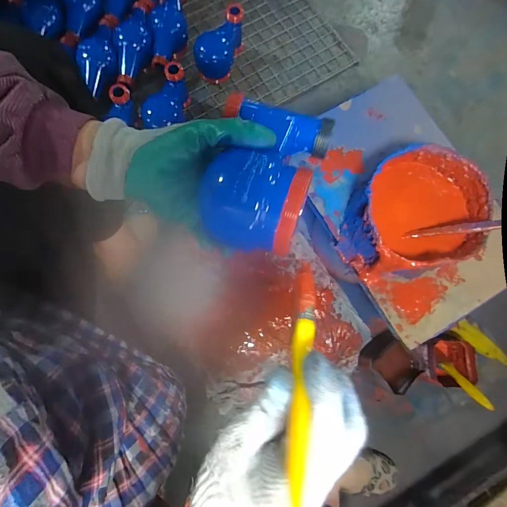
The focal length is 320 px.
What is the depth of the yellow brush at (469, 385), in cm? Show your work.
Opposite edges: (444, 363), (492, 410)
Physical size parallel to the image plane: about 12.3 cm
Apparent size = sqrt((492 - 444)^2 + (410 - 363)^2) = 67 px
Depth = focal length * physical size / apparent size = 320 * 12.3 / 67 = 58.7 cm
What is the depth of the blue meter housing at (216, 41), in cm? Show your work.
Opposite edges: (239, 4), (205, 79)
Physical size parallel to the image plane: about 20.4 cm
Apparent size = sqrt((239 - 205)^2 + (79 - 4)^2) = 82 px
Depth = focal length * physical size / apparent size = 320 * 20.4 / 82 = 79.6 cm
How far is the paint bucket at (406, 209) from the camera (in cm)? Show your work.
Opposite edges: (345, 211), (491, 211)
Physical size parallel to the image plane: about 20.6 cm
Apparent size = 491 - 345 = 146 px
Depth = focal length * physical size / apparent size = 320 * 20.6 / 146 = 45.2 cm
